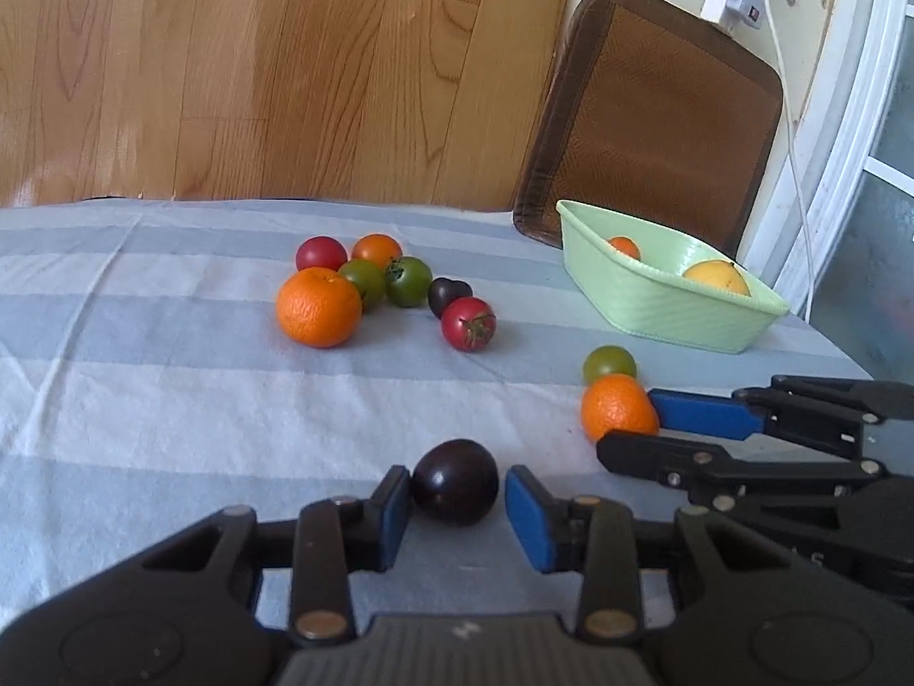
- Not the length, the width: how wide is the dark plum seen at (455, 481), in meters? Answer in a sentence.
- The real-world width of the dark plum seen at (455, 481) is close to 0.027 m.
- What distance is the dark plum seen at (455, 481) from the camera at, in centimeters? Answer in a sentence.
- Along the camera's viewing axis, the dark plum seen at (455, 481) is 14.5 cm out.
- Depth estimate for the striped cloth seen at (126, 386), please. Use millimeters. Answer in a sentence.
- Seen from the camera, the striped cloth seen at (126, 386) lies at a depth of 169 mm.
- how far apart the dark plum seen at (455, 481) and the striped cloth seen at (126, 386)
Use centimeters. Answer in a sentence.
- The estimated distance from the striped cloth seen at (126, 386) to the dark plum seen at (455, 481) is 14.3 cm.
